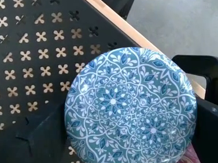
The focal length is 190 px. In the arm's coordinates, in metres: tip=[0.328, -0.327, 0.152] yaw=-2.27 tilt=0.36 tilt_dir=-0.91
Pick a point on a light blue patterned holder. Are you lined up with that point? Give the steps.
Light blue patterned holder: at (131, 108)
Where the gripper would land: (129, 100)
Offset right in the image ~ -0.003 m
Offset up in the image ~ 0.000 m
Image right, in the arm's axes = (cos(yaw), sin(yaw)) = (cos(-2.27), sin(-2.27)) = (-0.644, -0.765)
Image up, in the arm's axes = (-sin(yaw), cos(yaw)) = (0.765, -0.644)
Move = offset right * image right + offset up * image up = -0.003 * (-0.644, -0.765) + 0.000 * (0.765, -0.644) = (0.002, 0.002) m
New position = tip + move = (0.328, -0.327) + (0.002, 0.002) = (0.330, -0.325) m
Distance to move = sqrt(0.002**2 + 0.002**2) = 0.003 m
Lined up (within 0.02 m)? 0.003 < 0.02, so yes
